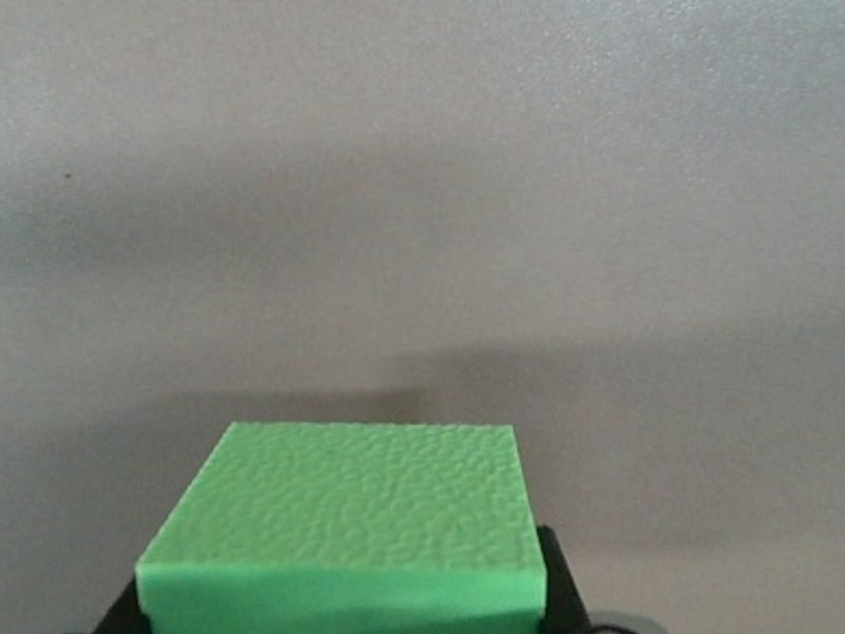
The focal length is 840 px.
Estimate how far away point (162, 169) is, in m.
0.221
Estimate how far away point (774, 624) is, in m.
0.244
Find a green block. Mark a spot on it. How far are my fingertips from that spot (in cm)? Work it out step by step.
Where the fingertips would meet: pixel (360, 559), depth ≈ 16.4 cm
Green block: pixel (339, 585), depth ≈ 11.9 cm
Forward = object depth - fingertip depth = 11.9 - 16.4 = -4.5 cm
Right of the fingertips ≈ 0.0 cm
Down from the fingertips ≈ -1.2 cm
Distance = sqrt(forward^2 + right^2 + down^2) = sqrt((-4.5)^2 + 0.0^2 + (-1.2)^2) = 4.7 cm
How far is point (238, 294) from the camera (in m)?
0.227
